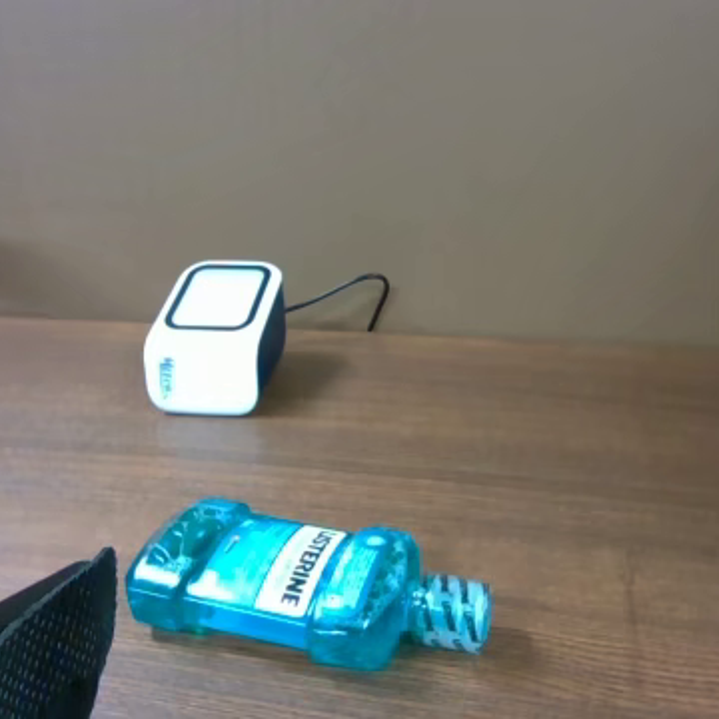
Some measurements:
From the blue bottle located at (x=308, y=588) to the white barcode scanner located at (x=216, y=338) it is 10 inches.
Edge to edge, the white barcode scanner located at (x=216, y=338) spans 4 inches.
